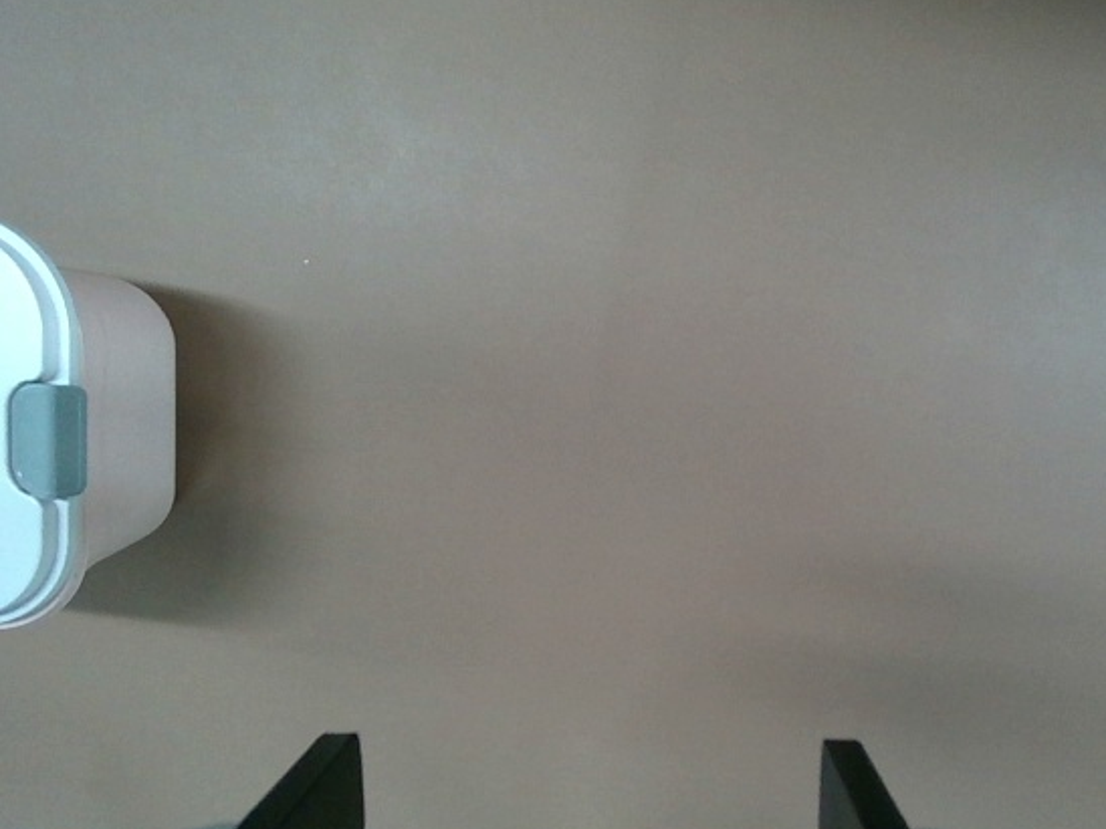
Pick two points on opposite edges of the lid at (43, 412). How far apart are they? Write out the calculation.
Real size ≈ 21.1 cm
Opposite edges: (43, 255), (43, 614)
Size in pixels = 614 - 255 = 359 px
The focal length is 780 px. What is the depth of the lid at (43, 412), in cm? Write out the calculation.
Distance from the camera = focal length × real size / size in pixels = 780 × 21.1 / 359 = 45.8 cm
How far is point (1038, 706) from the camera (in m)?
0.61
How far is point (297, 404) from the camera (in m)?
0.59
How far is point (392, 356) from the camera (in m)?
0.58
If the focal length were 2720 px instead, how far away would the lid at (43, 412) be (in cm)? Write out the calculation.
Distance from the camera = focal length × real size / size in pixels = 2720 × 21.1 / 359 = 159.9 cm
